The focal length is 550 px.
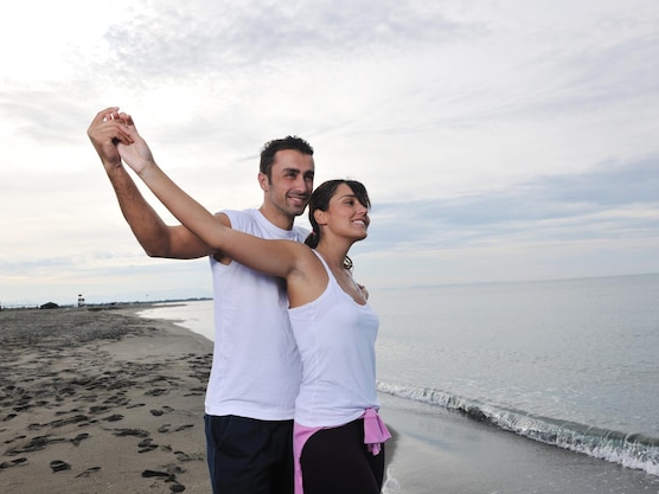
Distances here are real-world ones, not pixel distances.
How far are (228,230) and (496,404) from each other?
1056cm

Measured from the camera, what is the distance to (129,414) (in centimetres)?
753

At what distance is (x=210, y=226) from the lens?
2.47 metres

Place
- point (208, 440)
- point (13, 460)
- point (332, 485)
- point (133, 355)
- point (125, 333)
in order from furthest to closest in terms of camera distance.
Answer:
point (125, 333) > point (133, 355) > point (13, 460) > point (208, 440) > point (332, 485)

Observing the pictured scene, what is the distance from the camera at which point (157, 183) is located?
2490mm

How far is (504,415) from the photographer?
1045 cm

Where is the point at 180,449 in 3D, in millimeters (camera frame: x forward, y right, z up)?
(6071, -1639, -2232)

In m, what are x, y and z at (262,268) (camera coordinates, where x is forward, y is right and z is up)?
(2.51, -0.30, -0.10)

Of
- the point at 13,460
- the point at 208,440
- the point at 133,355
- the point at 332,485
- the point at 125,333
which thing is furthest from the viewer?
the point at 125,333

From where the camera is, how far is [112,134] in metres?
2.50

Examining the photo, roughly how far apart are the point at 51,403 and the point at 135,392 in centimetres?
132

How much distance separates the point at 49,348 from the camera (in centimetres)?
1706

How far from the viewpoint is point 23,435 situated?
6402mm

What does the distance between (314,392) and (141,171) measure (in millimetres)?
1270

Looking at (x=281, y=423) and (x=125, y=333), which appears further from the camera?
(x=125, y=333)

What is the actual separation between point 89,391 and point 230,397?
301 inches

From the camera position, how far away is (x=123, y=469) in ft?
17.4

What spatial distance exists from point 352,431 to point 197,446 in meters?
4.37

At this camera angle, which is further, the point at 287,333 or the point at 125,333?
the point at 125,333

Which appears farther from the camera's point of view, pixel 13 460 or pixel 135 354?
pixel 135 354

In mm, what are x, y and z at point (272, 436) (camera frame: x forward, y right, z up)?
(2617, -273, -900)

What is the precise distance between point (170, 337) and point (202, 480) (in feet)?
61.5

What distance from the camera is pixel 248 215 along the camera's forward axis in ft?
9.76
